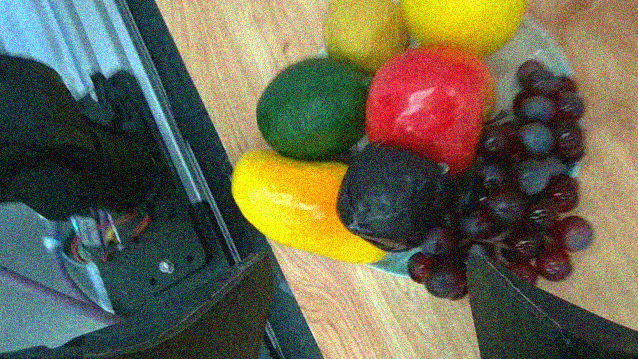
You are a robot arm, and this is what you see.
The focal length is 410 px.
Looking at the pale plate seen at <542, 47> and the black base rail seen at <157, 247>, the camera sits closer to the pale plate.
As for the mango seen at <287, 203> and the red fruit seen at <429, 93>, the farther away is the mango.
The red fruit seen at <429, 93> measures 6.7 centimetres across.
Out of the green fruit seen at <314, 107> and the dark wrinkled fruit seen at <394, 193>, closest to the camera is the dark wrinkled fruit.
